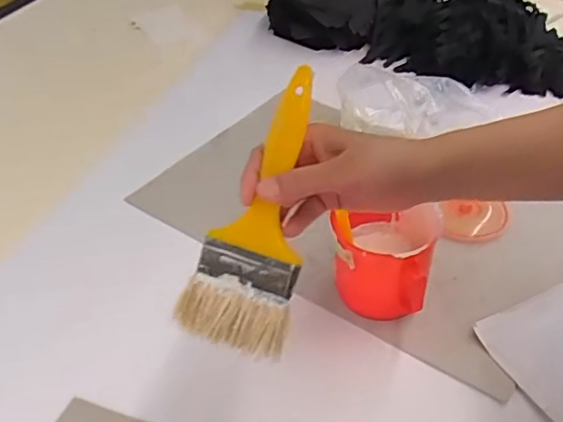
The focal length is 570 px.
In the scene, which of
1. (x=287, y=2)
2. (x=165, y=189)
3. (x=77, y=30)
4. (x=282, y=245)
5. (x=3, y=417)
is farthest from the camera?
(x=77, y=30)

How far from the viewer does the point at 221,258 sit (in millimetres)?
396

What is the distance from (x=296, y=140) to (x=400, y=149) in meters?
0.073

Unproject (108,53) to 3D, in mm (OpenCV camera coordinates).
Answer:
(-369, -339, 1248)

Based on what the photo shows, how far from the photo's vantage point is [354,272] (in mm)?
584

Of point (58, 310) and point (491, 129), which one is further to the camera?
point (58, 310)

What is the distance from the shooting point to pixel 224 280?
1.283ft

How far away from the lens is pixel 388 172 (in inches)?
14.90

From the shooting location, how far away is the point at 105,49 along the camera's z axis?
1.248 m

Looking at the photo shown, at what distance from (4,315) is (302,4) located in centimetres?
75.5

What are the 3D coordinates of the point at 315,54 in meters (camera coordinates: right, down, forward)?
(0.069, -0.307, 1.109)

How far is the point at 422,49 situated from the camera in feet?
3.534

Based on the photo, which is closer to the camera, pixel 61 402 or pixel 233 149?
pixel 233 149

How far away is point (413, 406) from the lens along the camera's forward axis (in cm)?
55.3

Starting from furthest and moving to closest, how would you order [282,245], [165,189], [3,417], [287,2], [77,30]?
[77,30], [287,2], [3,417], [165,189], [282,245]

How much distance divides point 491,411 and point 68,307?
27.42 inches

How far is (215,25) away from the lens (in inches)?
54.30

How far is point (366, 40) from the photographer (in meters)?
1.098

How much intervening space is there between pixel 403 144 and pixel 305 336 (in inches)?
11.33

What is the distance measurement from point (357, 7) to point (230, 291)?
858 mm

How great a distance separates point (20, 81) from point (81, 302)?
1.879 feet

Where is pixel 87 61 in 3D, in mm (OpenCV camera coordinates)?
(-418, -324, 1266)

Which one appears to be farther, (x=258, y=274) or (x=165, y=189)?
(x=165, y=189)
